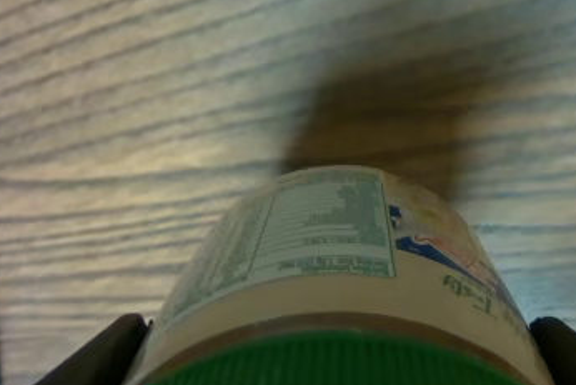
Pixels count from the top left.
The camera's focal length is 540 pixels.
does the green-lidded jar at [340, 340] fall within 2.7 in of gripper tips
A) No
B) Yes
B
